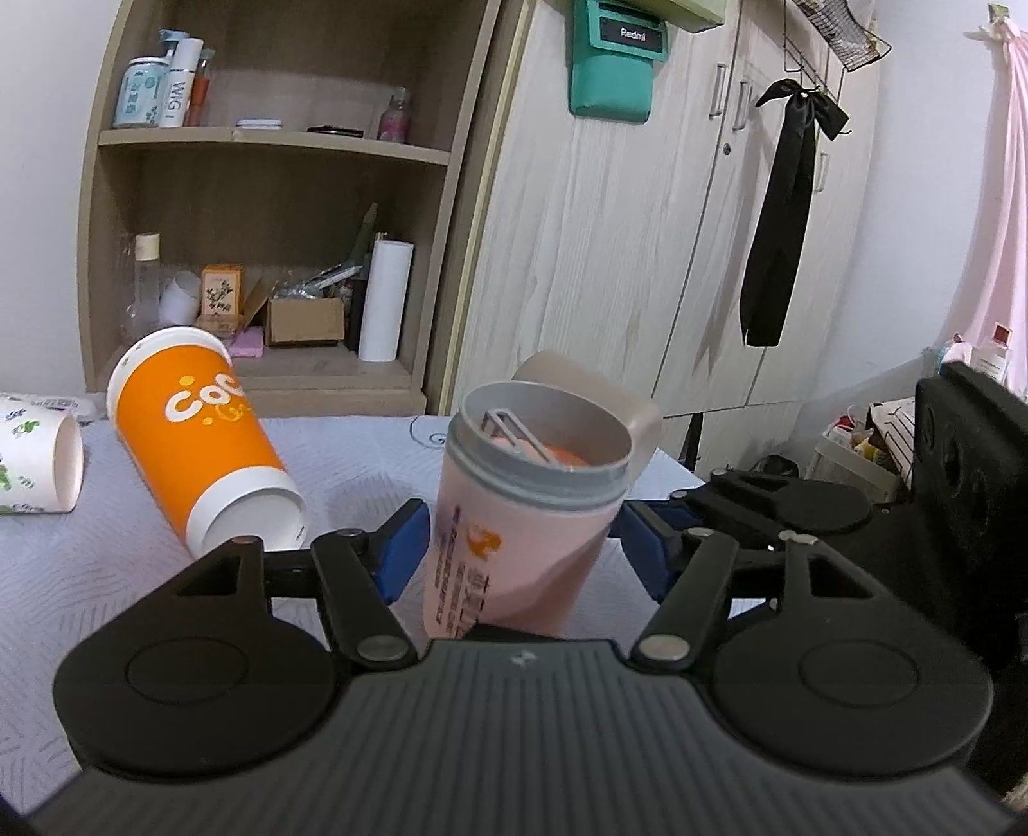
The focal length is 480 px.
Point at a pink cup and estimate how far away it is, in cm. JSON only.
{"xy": [522, 523], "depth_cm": 12.7}
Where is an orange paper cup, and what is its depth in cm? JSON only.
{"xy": [191, 431], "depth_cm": 17.8}
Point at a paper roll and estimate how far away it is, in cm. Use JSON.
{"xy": [390, 259], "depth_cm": 63.7}
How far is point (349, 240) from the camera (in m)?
0.784
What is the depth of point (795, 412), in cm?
125.5
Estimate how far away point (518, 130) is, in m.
0.518
